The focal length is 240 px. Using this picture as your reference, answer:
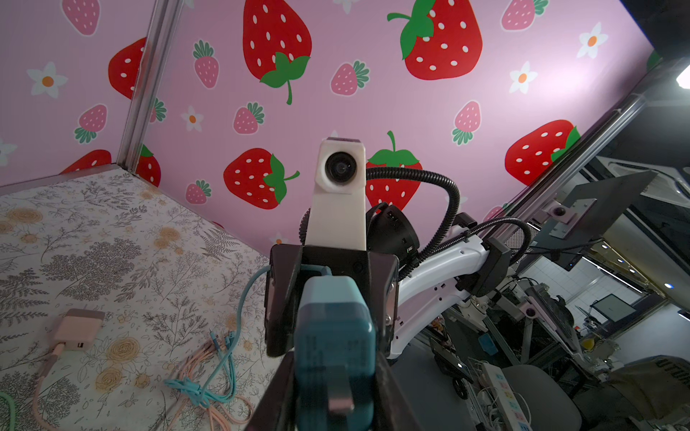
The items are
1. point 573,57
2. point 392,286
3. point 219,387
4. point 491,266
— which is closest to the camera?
point 392,286

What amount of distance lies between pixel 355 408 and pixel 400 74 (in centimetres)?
64.6

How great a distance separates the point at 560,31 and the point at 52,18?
3.126 ft

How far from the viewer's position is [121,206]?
0.559m

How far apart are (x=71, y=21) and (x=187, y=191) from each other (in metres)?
0.384

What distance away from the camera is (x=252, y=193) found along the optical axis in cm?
70.4

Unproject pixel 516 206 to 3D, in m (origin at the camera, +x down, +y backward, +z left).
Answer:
(-0.043, -0.657, -0.492)

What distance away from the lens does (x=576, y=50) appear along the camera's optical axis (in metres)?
0.529

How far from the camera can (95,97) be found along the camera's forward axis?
511mm

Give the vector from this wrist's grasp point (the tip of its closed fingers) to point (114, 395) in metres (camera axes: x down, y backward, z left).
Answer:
(0.166, -0.228, 0.300)

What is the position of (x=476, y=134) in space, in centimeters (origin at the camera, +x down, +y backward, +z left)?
(-21.0, -60.5, -35.3)

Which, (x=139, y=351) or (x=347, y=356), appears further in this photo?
(x=139, y=351)

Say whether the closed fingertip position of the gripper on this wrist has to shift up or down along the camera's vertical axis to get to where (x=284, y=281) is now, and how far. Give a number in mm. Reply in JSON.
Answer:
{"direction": "up", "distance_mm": 22}

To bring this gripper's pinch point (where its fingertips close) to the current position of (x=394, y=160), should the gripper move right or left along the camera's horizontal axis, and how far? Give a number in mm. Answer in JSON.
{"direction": "right", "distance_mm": 153}

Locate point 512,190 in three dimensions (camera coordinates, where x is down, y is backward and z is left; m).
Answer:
(-0.085, -0.652, -0.476)

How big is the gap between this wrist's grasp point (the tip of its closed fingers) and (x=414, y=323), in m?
0.394

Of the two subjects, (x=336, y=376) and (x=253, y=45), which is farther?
(x=253, y=45)

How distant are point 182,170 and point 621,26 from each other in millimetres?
1088

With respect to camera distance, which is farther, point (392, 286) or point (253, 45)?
point (253, 45)

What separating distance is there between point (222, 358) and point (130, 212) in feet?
1.295

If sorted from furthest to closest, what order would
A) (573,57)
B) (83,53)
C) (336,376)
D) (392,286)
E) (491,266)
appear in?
1. (573,57)
2. (83,53)
3. (491,266)
4. (392,286)
5. (336,376)

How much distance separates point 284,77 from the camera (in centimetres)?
58.9

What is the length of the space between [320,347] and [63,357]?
0.466 metres

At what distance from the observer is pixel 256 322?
20.96 inches

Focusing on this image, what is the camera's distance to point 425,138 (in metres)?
0.617

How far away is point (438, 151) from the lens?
627 mm

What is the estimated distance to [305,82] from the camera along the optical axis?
0.590 meters
